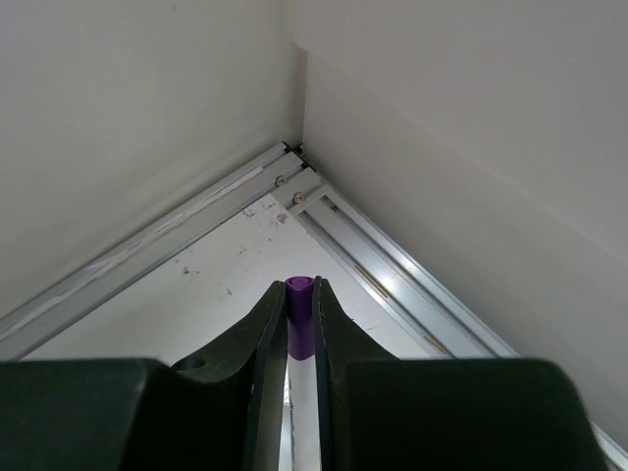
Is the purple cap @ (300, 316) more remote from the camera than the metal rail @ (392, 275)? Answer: no
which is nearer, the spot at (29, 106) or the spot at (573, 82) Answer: spot at (573, 82)
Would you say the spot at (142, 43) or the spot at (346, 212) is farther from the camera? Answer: spot at (346, 212)
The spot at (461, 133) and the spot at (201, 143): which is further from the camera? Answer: spot at (201, 143)
